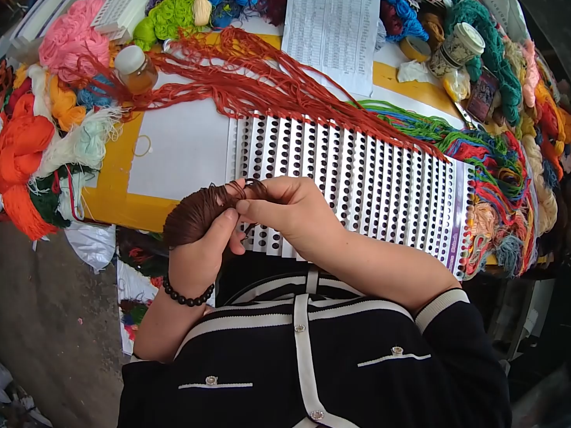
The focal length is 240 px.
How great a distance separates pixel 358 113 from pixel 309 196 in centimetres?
27.7

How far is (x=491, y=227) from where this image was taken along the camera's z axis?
407 millimetres

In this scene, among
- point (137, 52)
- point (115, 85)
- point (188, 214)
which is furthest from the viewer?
point (115, 85)

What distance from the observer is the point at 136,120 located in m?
0.410

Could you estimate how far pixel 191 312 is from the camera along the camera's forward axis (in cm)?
27.2

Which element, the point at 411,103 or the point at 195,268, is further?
the point at 411,103

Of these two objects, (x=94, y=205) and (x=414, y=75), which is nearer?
(x=94, y=205)

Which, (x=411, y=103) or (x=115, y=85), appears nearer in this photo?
(x=115, y=85)

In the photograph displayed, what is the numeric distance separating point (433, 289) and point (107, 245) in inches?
40.50

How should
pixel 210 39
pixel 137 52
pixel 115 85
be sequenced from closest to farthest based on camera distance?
pixel 137 52
pixel 115 85
pixel 210 39

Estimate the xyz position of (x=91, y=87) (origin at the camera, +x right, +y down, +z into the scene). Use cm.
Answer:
(-43.2, -28.4, 35.2)

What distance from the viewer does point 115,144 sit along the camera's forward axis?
39.9 centimetres

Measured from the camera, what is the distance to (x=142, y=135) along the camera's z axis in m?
0.407

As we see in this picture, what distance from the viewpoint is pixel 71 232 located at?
26.23 inches

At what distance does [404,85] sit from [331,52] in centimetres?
19.2

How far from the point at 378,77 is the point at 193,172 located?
1.481 ft

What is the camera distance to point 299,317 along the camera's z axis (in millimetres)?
261

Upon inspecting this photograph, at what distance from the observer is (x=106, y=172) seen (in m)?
0.392

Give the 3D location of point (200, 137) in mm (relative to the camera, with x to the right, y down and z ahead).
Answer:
(-157, -144, 416)

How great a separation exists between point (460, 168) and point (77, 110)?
81.9 centimetres

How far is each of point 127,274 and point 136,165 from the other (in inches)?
32.96

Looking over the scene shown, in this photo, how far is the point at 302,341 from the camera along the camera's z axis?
0.232 meters

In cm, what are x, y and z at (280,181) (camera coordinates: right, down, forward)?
(-0.5, -3.5, 26.1)
